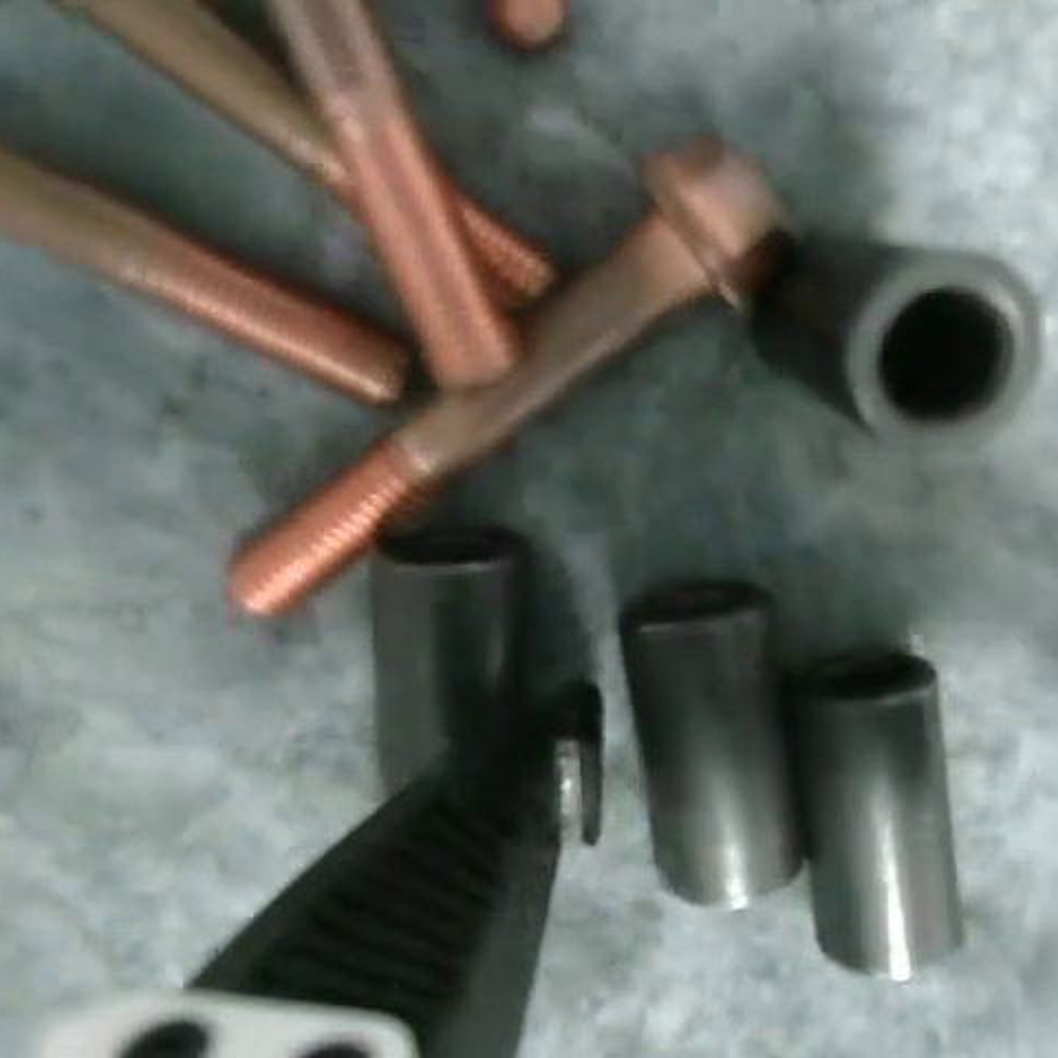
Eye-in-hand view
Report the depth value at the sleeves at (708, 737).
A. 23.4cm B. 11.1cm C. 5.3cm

B

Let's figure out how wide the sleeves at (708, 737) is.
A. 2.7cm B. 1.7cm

B

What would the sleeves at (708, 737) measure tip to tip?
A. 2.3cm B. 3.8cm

B

